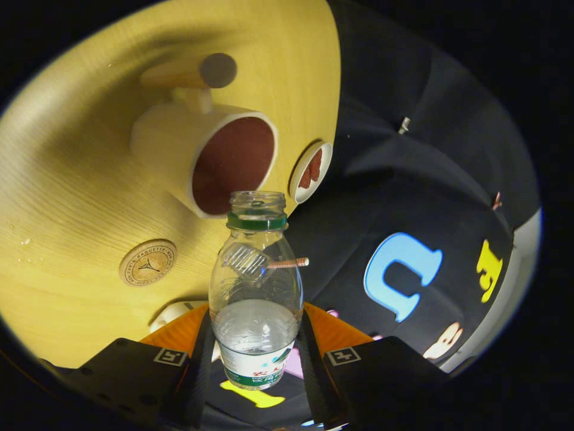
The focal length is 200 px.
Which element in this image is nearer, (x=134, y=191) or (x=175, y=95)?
(x=175, y=95)

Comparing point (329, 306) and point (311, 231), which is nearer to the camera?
point (329, 306)

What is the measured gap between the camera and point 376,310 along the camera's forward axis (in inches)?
21.51

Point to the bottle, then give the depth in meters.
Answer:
[256, 299], 0.091 meters

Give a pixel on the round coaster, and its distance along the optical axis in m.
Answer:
(147, 262), 0.207 m

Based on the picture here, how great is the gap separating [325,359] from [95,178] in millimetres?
219

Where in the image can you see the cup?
[205,155]

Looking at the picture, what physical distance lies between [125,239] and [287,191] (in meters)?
0.426

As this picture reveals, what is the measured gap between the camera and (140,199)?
0.165 metres

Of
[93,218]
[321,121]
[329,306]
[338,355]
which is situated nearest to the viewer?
[338,355]

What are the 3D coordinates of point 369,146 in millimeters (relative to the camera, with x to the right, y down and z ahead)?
(411, -381, 838)

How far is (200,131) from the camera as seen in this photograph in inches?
3.61

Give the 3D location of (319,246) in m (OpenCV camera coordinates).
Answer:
(0.113, 0.119, 0.656)

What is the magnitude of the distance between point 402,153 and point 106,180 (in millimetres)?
1047

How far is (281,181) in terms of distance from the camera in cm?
47.3

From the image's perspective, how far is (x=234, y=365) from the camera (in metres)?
0.095

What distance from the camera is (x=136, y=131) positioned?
0.363ft

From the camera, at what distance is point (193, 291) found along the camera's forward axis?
355mm

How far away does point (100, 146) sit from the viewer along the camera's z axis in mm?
95

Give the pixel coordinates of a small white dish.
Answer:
(311, 171)

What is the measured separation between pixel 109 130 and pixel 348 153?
894 millimetres
